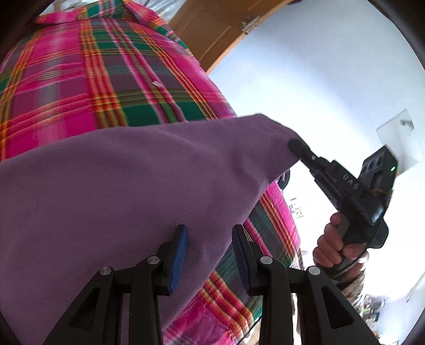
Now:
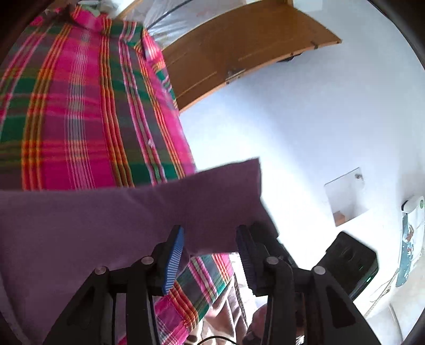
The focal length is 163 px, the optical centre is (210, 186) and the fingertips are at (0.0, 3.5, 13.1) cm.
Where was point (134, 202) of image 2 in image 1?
[118, 145]
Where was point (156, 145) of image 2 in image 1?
[166, 85]
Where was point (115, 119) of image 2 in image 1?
[102, 70]
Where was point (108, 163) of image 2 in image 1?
[89, 113]
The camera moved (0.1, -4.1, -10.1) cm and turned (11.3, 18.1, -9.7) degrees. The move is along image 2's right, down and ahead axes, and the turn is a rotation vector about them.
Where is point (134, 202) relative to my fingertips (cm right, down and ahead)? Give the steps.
In image 1: (118, 145)
Lens distortion: large, but it has little effect on this depth
With the camera's turn undone = (118, 145) rotated by (-11.3, -18.1, 9.7) degrees = (48, 149)
Disparity in x = 48 - 134 = -86 px
Pixels from centre = 48 - 210 = -162 px
Depth = (focal length * move right - pixels from centre * move ahead) / disparity = (163 * 0.1 - (-162) * (-10.1)) / (-86) = (16.3 - 1636.2) / (-86) = -1619.9 / (-86) = 18.8 cm
Right of the camera ~ -9.5 cm
Down from the camera ~ 2.0 cm
From the fingertips = (right, down, depth) - fingertips = (-9.5, 2.0, 18.8) - (0.0, 3.5, 13.1) = (-9.5, -1.5, 5.7) cm
If I closed now, would that point be between the fingertips? no
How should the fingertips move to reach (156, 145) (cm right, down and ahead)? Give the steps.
In image 1: (166, 85)
Lens distortion: too large to triangulate
Depth by eye ~ 29.7 cm
Right of the camera ~ -10.5 cm
Down from the camera ~ -7.9 cm
From the fingertips = (right, down, depth) - fingertips = (-10.5, -7.9, 29.7) - (0.0, 3.5, 13.1) = (-10.5, -11.4, 16.6) cm
If I closed now, would that point be between the fingertips? no
